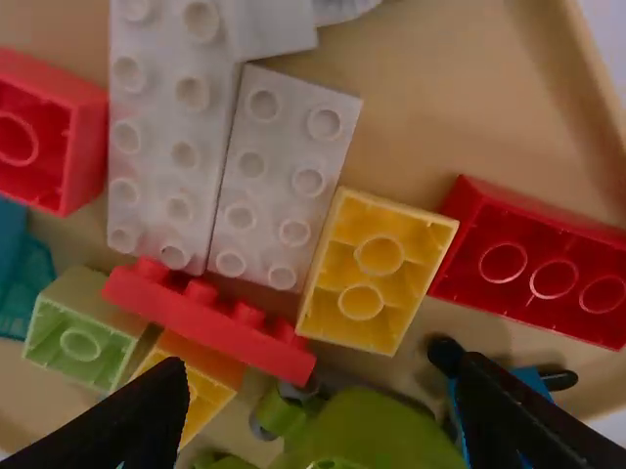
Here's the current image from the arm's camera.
**If the robot grabbed the white brick at x=285, y=182 when it meant to grab the red brick at x=544, y=265, did it err to the left or right?**
left

**If someone who confuses left with right were asked to point at the object on the left here, which would they point at, the white brick at x=285, y=182 or the red brick at x=544, y=265?**
the red brick

